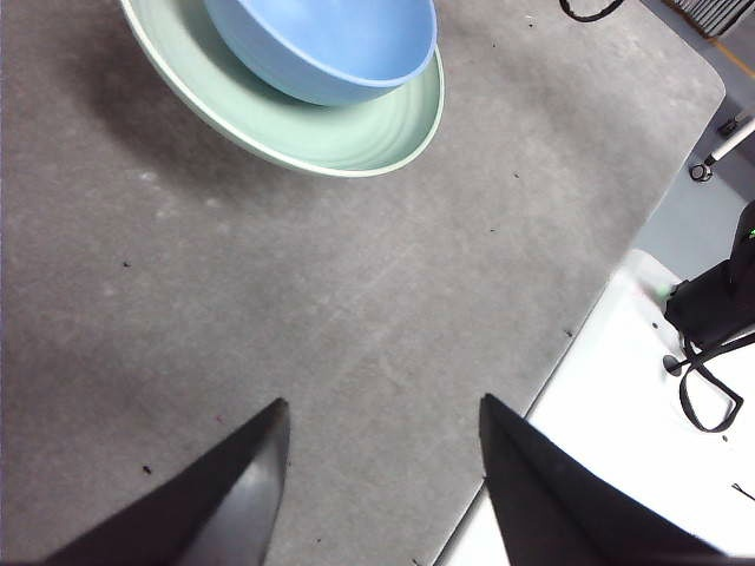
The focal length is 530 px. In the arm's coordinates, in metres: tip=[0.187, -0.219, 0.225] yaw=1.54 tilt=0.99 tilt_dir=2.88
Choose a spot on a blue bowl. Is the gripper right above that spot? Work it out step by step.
Blue bowl: at (295, 59)
Going straight down, the gripper lands at: (264, 547)
Error right in the picture ≈ -0.028 m, after correcting for the viewing angle (in raw pixels, the point is right of the landing spot)
Error up in the picture ≈ 0.223 m
Picture right, in the arm's axes = (cos(yaw), sin(yaw)) = (cos(1.54), sin(1.54)) = (0.031, 1.000)
Picture up, in the arm's axes = (-sin(yaw), cos(yaw)) = (-1.000, 0.031)
Move = error right × picture right + error up × picture up = -0.028 × (0.031, 1.000) + 0.223 × (-1.000, 0.031) = (-0.224, -0.021) m
Target = tip + move = (0.187, -0.219) + (-0.224, -0.021) = (-0.037, -0.240) m
Distance to move = √((-0.224)² + (-0.021)²) = 0.225 m
Lined up (within 0.02 m)? 0.225 ≥ 0.02, so no
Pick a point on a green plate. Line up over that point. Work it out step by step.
Green plate: at (371, 138)
Going straight down, the gripper lands at: (264, 547)
Error right in the picture ≈ 0.035 m
Error up in the picture ≈ 0.256 m
Picture right, in the arm's axes = (cos(yaw), sin(yaw)) = (cos(1.54), sin(1.54)) = (0.031, 1.000)
Picture up, in the arm's axes = (-sin(yaw), cos(yaw)) = (-1.000, 0.031)
Move = error right × picture right + error up × picture up = 0.035 × (0.031, 1.000) + 0.256 × (-1.000, 0.031) = (-0.255, 0.043) m
Target = tip + move = (0.187, -0.219) + (-0.255, 0.043) = (-0.068, -0.176) m
Distance to move = √((-0.255)² + 0.043²) = 0.259 m
Lined up already (within 0.02 m)? 0.259 ≥ 0.02, so no
